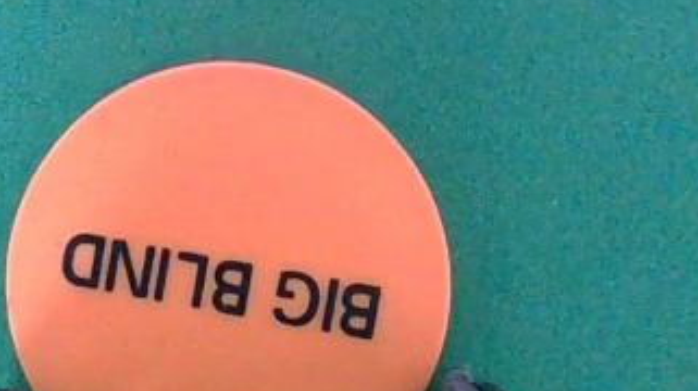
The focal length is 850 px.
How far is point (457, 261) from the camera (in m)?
0.10
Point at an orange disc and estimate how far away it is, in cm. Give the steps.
Location: (229, 257)
Edge pixels: (7, 285), (449, 285)
Size in pixels = 449 - 7 = 442 px
Real size ≈ 4.8 cm
Distance = focal length * real size / size in pixels = 850 * 4.8 / 442 = 9.2 cm
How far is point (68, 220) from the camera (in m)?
0.09
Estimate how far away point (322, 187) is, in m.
0.09
